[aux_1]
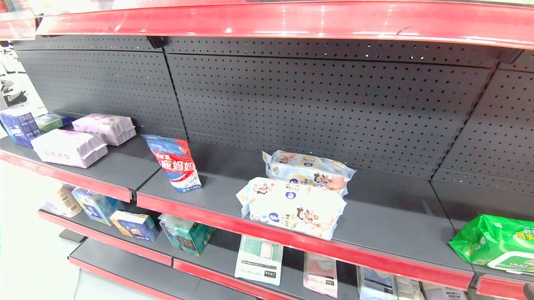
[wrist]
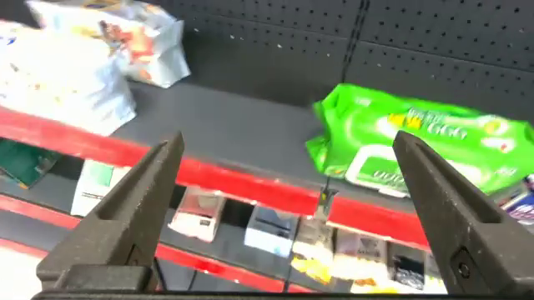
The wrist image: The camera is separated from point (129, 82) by 43.8 centimeters.
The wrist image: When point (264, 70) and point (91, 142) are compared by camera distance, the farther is point (264, 70).
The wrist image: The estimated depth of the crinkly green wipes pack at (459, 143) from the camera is 24.9 centimeters.
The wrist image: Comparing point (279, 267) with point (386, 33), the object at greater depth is point (279, 267).
